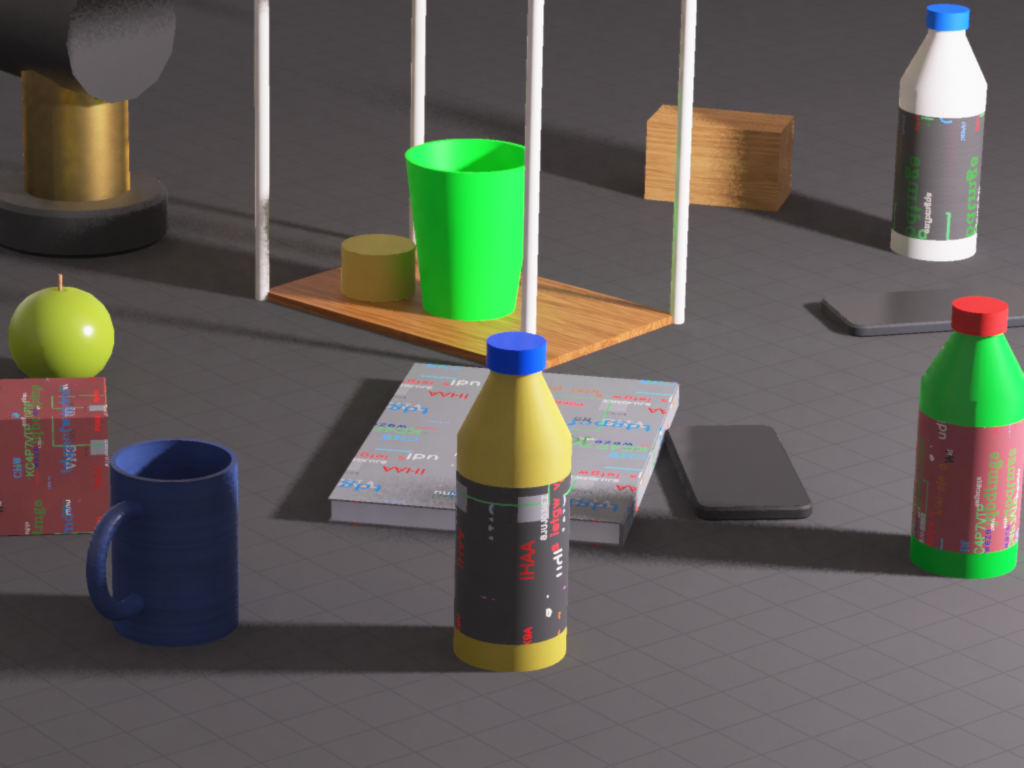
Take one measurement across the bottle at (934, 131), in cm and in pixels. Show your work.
Physical size: about 6.0 cm
Opposite edges: (897, 129), (982, 135)
Size in the image = sqrt((982 - 897)^2 + (135 - 129)^2) = 85 px
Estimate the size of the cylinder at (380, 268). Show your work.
Physical size: about 5.0 cm
Opposite edges: (341, 268), (415, 268)
Size in the image = 415 - 341 = 74 px
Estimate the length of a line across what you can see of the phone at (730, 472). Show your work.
Physical size: about 6.9 cm
Opposite edges: (678, 473), (795, 471)
Size in the image = sqrt((795 - 678)^2 + (473 - 471)^2) = 117 px
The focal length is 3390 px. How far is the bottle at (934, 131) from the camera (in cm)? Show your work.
Distance from the camera = focal length * physical size / size in the image = 3390 * 6.0 / 85 = 239.3 cm
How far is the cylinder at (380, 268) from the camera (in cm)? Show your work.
Distance from the camera = focal length * physical size / size in the image = 3390 * 5.0 / 74 = 229.1 cm
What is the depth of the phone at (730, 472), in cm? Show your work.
Distance from the camera = focal length * physical size / size in the image = 3390 * 6.9 / 117 = 199.9 cm
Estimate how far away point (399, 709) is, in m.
1.675
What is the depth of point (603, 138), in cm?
272.8
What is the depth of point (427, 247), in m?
2.241
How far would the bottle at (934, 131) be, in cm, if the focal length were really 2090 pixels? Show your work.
Distance from the camera = focal length * physical size / size in the image = 2090 * 6.0 / 85 = 147.5 cm
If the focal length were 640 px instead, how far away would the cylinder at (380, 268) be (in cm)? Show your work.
Distance from the camera = focal length * physical size / size in the image = 640 * 5.0 / 74 = 43.2 cm
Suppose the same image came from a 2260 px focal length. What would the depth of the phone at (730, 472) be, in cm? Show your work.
Distance from the camera = focal length * physical size / size in the image = 2260 * 6.9 / 117 = 133.3 cm
